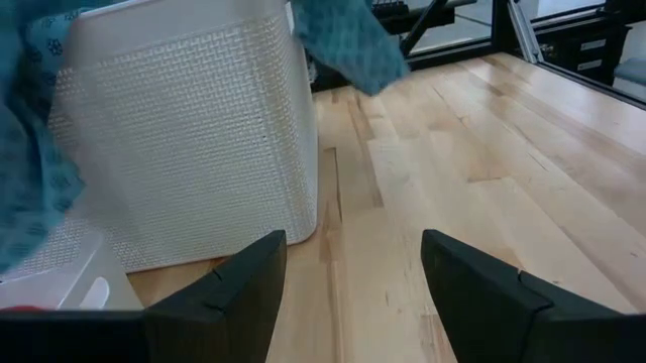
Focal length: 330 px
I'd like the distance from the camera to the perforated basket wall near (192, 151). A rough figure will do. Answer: 26 cm
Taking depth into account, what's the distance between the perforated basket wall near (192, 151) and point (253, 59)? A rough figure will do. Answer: 9 cm
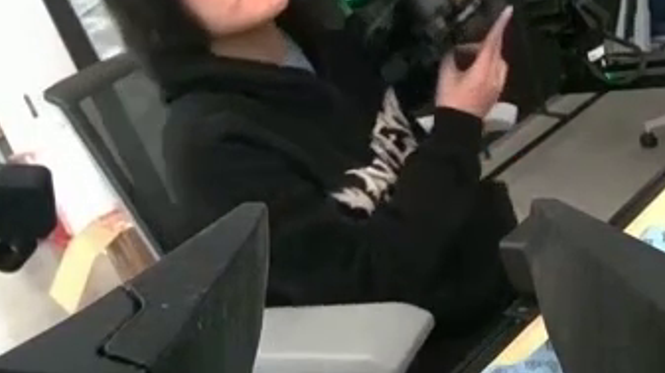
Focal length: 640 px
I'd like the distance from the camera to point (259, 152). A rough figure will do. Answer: 60 cm
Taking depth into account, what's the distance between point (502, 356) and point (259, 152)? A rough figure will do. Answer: 27 cm
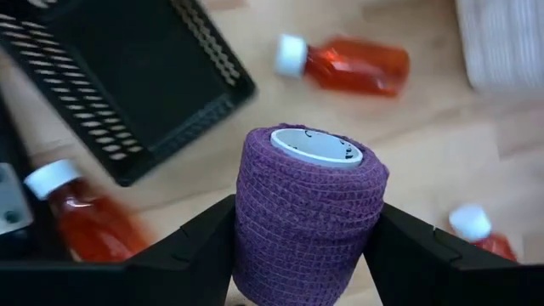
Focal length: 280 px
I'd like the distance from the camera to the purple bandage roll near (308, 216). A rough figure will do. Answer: 8 cm
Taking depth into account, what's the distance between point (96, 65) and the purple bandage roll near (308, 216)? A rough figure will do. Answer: 23 cm
